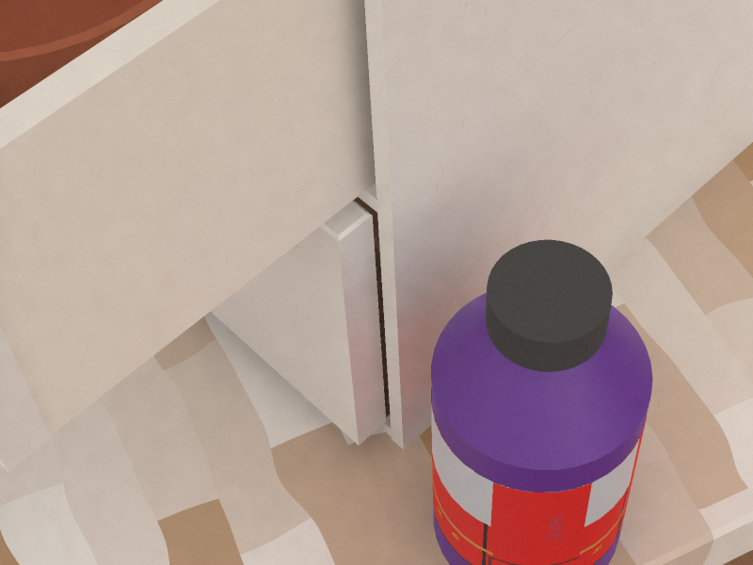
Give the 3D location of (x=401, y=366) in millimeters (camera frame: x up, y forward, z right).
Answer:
(-24, 429, 7)

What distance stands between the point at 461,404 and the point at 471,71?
0.084 meters

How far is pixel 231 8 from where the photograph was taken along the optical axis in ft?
0.954

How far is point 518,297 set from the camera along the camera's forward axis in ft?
1.157

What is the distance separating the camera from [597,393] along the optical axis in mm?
363

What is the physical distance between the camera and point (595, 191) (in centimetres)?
45.6

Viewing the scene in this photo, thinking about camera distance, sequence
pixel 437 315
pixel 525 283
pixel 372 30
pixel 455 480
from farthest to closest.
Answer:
pixel 437 315 → pixel 455 480 → pixel 525 283 → pixel 372 30

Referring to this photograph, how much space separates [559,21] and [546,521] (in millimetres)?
130

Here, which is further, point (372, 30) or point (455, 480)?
point (455, 480)

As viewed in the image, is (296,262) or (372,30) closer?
(372,30)

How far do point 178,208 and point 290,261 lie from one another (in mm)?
92

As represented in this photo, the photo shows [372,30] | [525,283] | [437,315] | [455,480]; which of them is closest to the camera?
[372,30]

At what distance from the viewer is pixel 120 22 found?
343 mm

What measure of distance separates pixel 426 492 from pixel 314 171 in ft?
0.480

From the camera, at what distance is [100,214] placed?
0.300m

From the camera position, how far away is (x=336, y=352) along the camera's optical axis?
0.425 metres

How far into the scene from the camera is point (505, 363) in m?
0.361

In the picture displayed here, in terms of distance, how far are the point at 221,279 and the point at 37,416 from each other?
0.179 feet

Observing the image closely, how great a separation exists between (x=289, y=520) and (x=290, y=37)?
0.192m

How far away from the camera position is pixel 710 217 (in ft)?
1.695

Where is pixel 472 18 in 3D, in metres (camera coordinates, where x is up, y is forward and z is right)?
(0.061, 0.339, 0.022)

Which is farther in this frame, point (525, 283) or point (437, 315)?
point (437, 315)

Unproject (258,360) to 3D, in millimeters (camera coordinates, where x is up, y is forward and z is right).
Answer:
(-26, 490, -39)
